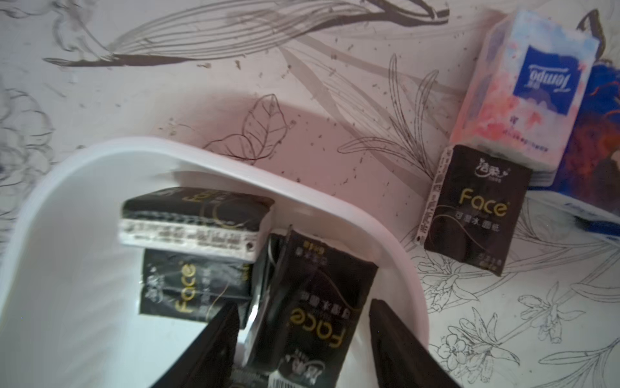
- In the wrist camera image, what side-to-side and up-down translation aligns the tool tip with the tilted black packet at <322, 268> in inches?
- 0.3 inches right / 0.5 inches up
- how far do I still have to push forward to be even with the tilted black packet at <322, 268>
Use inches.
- 0.5 inches
